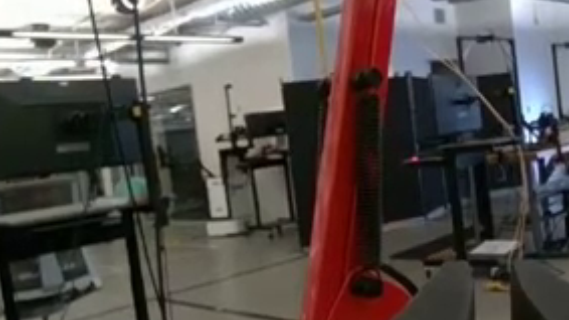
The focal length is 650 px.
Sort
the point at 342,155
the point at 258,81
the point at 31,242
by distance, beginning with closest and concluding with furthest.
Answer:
the point at 342,155
the point at 31,242
the point at 258,81

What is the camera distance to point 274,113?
19.694ft

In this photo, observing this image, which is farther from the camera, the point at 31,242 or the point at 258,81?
the point at 258,81

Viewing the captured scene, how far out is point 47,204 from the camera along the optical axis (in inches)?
103.53

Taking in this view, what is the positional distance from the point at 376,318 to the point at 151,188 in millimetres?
2461

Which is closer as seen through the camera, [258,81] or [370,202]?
[370,202]

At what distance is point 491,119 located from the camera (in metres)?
4.525

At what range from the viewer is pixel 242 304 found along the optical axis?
4516 mm

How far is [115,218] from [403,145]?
2673 mm

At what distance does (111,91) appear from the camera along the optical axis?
2.678 m

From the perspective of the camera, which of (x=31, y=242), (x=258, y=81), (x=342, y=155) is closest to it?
(x=342, y=155)

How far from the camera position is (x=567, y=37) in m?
5.198

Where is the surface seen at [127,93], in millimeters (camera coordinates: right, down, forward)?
(-589, -257, 2724)

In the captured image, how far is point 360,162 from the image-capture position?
251 mm

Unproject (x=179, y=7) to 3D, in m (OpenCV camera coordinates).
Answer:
(-0.861, -1.316, 5.943)

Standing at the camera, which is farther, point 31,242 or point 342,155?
point 31,242

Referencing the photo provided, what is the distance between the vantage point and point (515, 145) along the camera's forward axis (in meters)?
4.239

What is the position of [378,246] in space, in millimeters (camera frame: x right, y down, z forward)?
(38, 34, 255)

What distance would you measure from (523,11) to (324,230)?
5.577 m

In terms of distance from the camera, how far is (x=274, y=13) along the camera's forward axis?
5940 millimetres

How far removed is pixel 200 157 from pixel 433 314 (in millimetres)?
6139

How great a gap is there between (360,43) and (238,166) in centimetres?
582.4

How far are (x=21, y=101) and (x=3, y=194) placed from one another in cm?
33.6
